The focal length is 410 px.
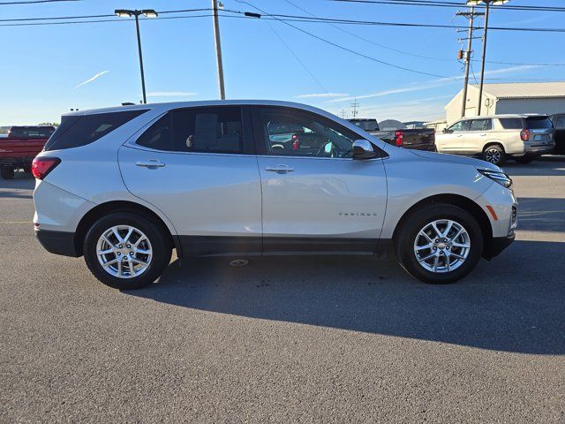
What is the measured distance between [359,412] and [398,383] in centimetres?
40

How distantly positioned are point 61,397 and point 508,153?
16.3m

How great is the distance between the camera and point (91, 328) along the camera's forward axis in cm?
341

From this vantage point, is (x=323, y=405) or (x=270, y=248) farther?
(x=270, y=248)

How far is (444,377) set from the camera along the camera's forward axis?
266 cm

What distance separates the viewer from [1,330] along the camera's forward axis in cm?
340

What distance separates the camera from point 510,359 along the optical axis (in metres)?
2.85

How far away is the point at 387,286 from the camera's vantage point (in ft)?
13.8

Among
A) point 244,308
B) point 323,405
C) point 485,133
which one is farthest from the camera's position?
point 485,133

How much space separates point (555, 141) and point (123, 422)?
1925 centimetres

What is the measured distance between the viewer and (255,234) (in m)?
4.11

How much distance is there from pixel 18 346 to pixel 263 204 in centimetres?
233

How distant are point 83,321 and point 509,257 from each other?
15.8ft

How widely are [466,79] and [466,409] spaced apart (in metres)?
40.1

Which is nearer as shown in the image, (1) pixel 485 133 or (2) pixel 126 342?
(2) pixel 126 342

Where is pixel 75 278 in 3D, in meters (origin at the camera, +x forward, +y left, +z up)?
(4.58, 2.32, -0.75)

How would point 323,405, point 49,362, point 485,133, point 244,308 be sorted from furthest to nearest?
point 485,133 → point 244,308 → point 49,362 → point 323,405

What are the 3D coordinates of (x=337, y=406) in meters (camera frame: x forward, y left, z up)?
(2.39, -0.32, -1.14)

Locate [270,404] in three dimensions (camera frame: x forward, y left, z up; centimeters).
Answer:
(242, 7, -114)

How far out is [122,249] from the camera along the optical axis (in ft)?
13.6

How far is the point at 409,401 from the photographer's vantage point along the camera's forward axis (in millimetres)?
2432

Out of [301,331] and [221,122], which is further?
[221,122]

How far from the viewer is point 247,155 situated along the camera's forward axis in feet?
13.4
